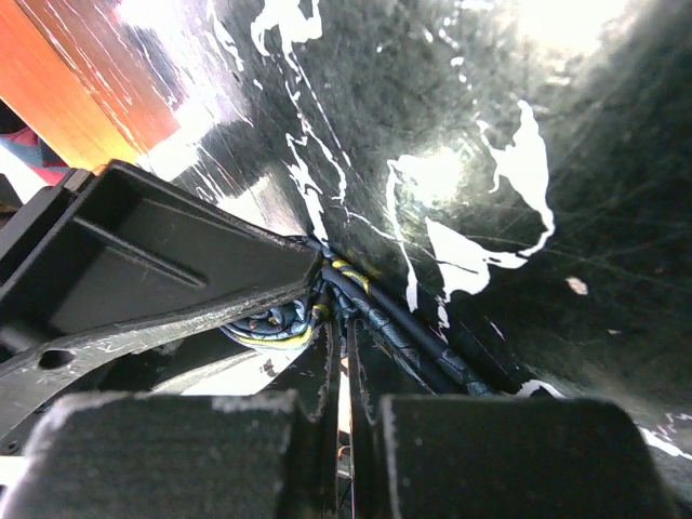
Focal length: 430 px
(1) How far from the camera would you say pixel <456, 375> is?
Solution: 0.100m
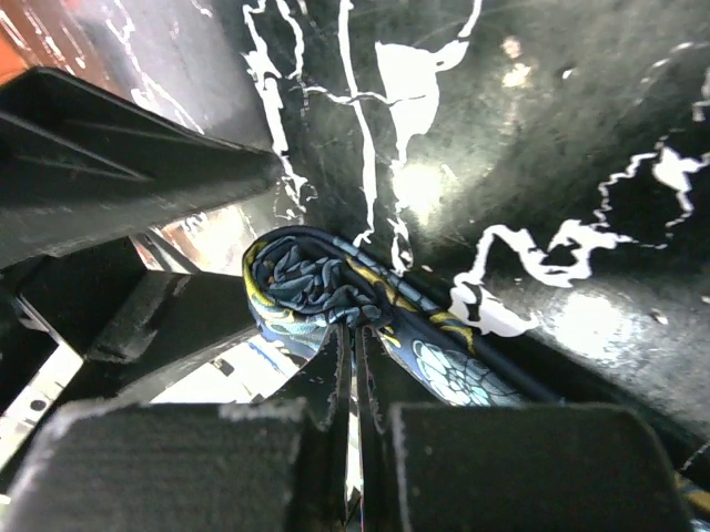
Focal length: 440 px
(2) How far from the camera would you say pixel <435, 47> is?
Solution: 0.071m
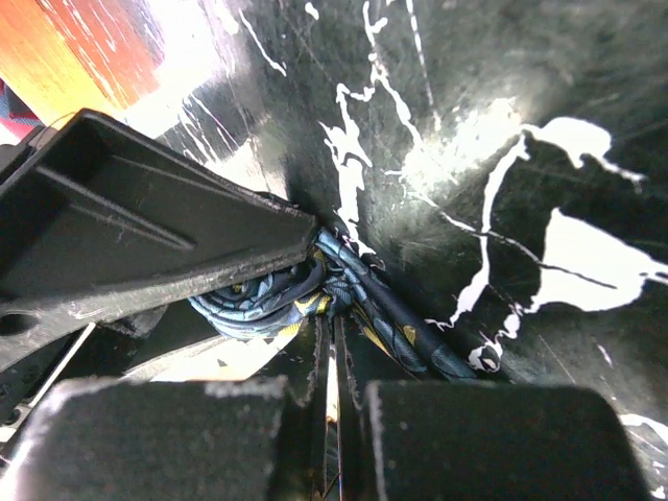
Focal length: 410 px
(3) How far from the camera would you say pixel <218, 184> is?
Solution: 0.127m
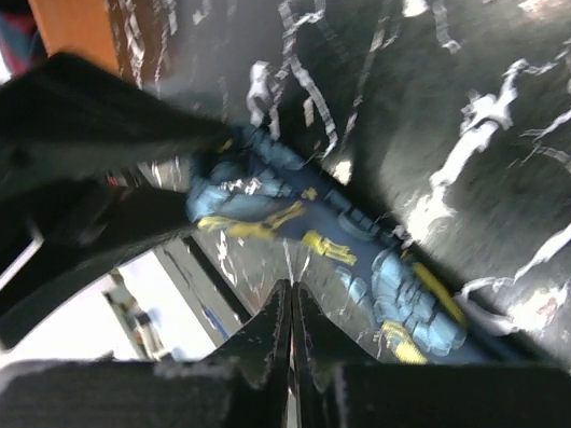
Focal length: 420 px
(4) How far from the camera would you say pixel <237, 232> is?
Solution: 0.183m
